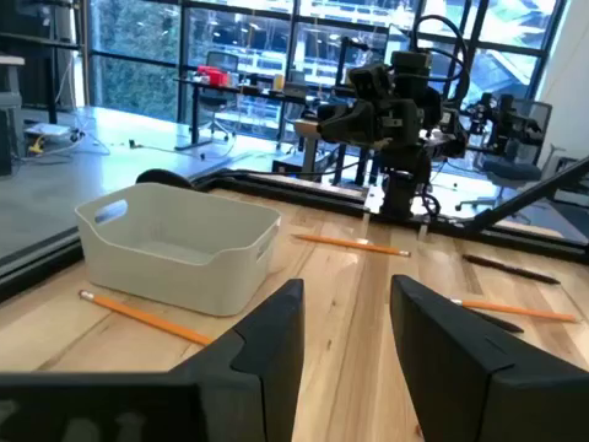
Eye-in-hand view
the surface at (551, 130) range from camera (metres)	3.66
viewer distance to the surface at (48, 158) (metres)	3.64
deeper object, the surface at (398, 319) vs the surface at (538, 189)	surface at (538, 189)
Euclidean distance the surface at (48, 158) to the surface at (551, 130) (metres)	4.65
